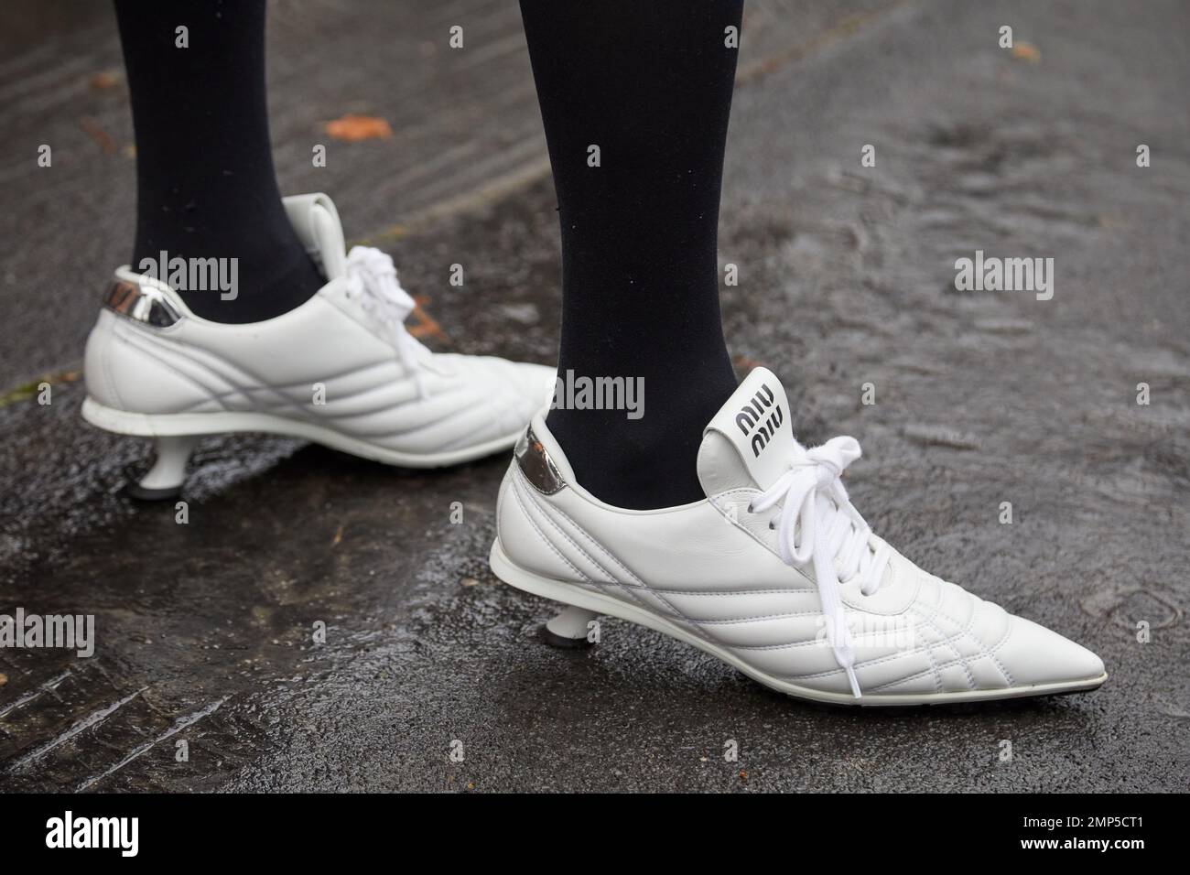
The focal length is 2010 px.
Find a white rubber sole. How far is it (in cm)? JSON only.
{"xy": [727, 657], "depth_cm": 83.3}
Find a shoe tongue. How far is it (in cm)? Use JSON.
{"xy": [748, 437], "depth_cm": 79.9}
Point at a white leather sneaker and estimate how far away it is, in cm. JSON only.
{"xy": [768, 573], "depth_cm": 81.5}
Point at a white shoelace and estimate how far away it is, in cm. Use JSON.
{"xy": [827, 534], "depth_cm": 81.9}
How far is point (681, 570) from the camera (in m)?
0.819
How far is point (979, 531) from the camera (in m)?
0.963
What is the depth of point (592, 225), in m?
0.797
